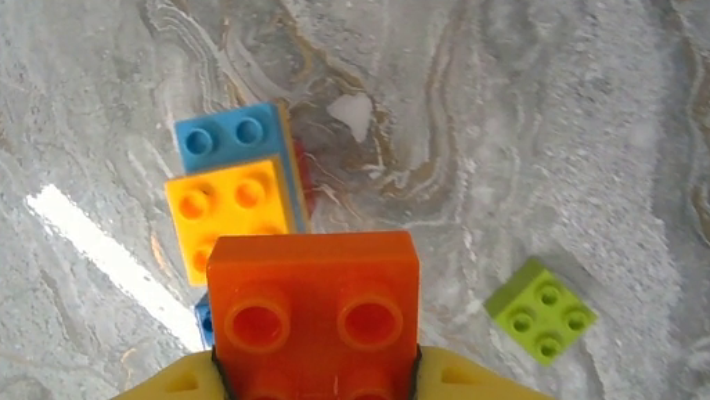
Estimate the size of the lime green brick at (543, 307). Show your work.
Real span: about 3.1 cm
Edges: (513, 338), (566, 285)
Span in pixels = sqrt((566 - 513)^2 + (338 - 285)^2) = 75 px
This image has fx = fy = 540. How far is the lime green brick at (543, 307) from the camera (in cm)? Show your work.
Distance from the camera = focal length * real span / span in pixels = 540 * 3.1 / 75 = 22.3 cm
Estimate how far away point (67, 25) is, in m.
0.25
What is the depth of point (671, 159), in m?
0.24
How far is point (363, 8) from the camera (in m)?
0.24
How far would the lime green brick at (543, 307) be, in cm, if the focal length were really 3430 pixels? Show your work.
Distance from the camera = focal length * real span / span in pixels = 3430 * 3.1 / 75 = 141.8 cm
